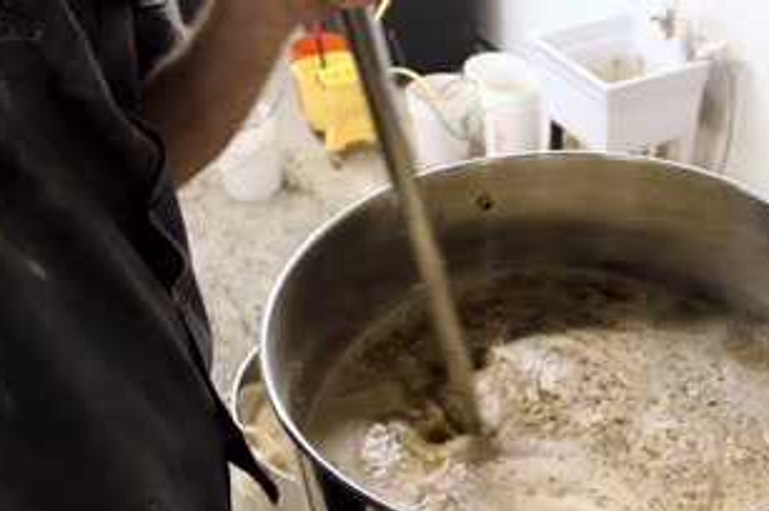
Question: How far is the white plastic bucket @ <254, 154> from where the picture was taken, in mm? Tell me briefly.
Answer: The depth of the white plastic bucket @ <254, 154> is 3912 millimeters.

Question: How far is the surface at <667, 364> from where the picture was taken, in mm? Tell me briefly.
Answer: The depth of the surface at <667, 364> is 2619 millimeters.

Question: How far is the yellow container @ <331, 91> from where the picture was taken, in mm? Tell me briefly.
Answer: The depth of the yellow container @ <331, 91> is 4100 millimeters.

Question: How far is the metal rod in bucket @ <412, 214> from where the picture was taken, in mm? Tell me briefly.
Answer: The depth of the metal rod in bucket @ <412, 214> is 2330 millimeters.

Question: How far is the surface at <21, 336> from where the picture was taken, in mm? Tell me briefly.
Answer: The depth of the surface at <21, 336> is 1938 millimeters.

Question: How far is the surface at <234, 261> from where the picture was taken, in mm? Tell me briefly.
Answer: The depth of the surface at <234, 261> is 3798 millimeters.

